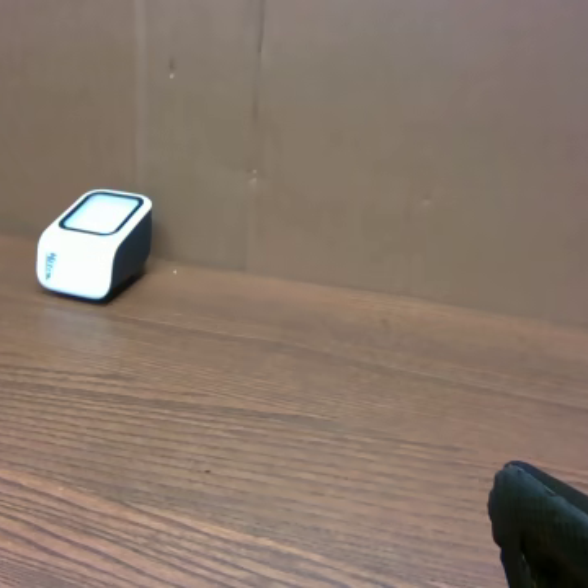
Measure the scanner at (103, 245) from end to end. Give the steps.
Actual size ~ 11.6 cm
Opposite edges: (43, 233), (148, 254)
Apparent size = sqrt((148 - 43)**2 + (254 - 233)**2) = 107 px
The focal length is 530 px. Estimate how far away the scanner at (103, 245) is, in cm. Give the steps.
Distance = focal length * actual size / apparent size = 530 * 11.6 / 107 = 57.5 cm
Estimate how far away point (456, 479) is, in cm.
35.7
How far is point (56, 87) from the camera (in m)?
0.640
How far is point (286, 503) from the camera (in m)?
0.329
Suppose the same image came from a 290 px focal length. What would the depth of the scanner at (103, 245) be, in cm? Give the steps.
Distance = focal length * actual size / apparent size = 290 * 11.6 / 107 = 31.4 cm
